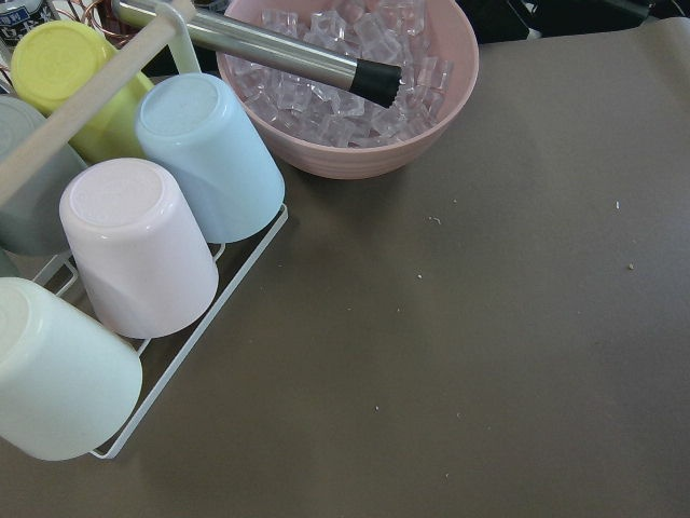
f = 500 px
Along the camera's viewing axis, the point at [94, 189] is 10 inches out.
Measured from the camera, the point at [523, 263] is 17 inches away.
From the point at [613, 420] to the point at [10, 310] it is 15 inches.
